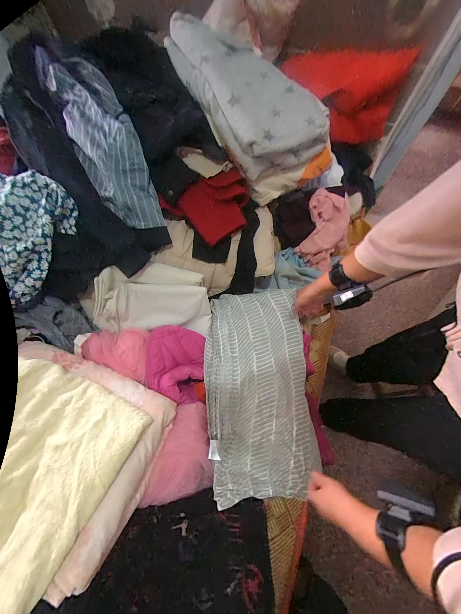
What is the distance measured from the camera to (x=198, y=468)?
0.51 meters

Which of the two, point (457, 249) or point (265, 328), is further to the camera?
point (265, 328)

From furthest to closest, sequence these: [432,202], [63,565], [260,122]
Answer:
[260,122], [63,565], [432,202]

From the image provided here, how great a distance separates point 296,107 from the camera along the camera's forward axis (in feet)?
2.03

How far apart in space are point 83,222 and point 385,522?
2.728 ft

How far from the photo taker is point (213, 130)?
2.100 feet

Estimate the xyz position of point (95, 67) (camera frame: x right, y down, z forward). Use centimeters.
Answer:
(-36.6, -65.1, 59.2)

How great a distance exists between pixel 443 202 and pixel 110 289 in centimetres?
66.5

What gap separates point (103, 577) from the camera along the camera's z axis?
36.1 cm

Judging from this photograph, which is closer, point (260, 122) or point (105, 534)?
point (105, 534)

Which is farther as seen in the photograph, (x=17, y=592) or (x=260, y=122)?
(x=260, y=122)

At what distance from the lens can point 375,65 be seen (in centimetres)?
72.7

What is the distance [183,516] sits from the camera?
17.37 inches

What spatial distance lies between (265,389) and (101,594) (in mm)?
448

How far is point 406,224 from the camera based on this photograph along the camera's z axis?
1.094 feet

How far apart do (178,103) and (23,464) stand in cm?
92.5

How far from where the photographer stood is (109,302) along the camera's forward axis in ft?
1.86

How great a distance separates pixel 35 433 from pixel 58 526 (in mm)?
164

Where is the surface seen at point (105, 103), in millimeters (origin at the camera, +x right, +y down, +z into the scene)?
(-333, -543, 582)

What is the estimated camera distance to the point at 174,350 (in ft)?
1.96

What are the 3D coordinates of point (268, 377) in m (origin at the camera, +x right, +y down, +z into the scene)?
(0.106, 0.194, 0.600)

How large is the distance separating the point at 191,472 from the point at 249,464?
0.14 meters

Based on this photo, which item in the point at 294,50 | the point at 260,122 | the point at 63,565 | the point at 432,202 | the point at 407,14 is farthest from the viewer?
the point at 294,50
